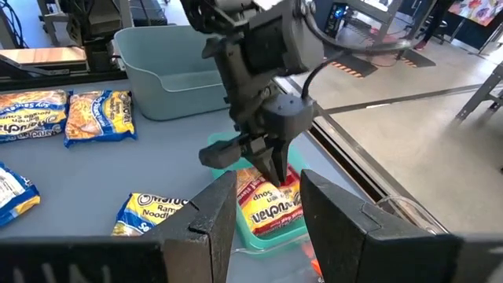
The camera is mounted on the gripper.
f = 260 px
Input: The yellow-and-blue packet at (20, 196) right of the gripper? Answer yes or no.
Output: No
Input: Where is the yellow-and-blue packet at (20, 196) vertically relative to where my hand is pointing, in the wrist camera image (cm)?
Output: Relative to where the jaws point in the wrist view, the yellow-and-blue packet at (20, 196) is 11.8 centimetres down.
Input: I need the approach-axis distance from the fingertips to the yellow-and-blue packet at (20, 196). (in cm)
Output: In the gripper's forward direction, the gap from the tips to the yellow-and-blue packet at (20, 196) measures 17.0 centimetres.
